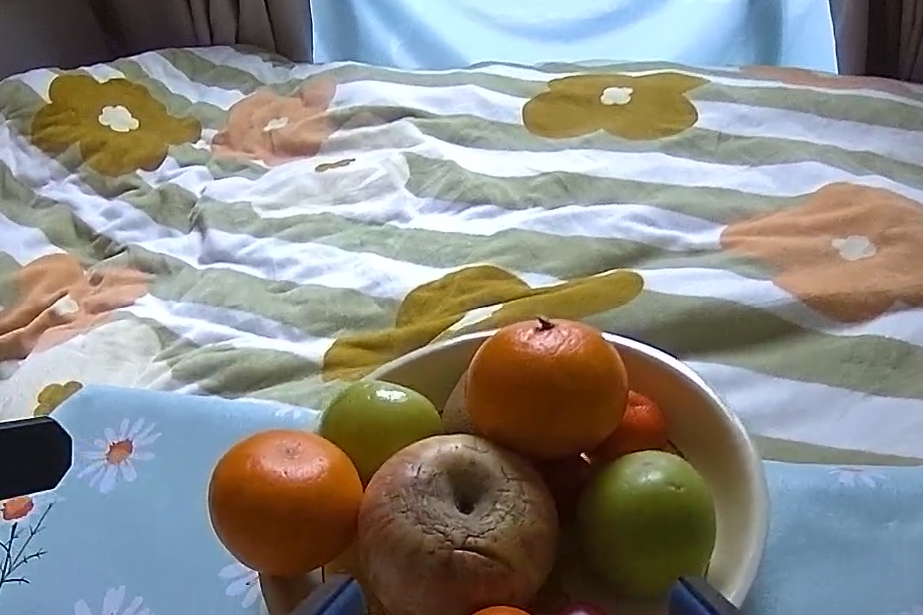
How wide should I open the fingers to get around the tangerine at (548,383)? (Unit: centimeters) ~5.9 cm
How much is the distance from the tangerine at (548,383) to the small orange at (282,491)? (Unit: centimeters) ~10.3 cm
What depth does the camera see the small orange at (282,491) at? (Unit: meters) ~0.252 m
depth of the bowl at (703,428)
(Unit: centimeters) ~30.7 cm
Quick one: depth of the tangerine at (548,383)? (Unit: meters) ~0.269 m
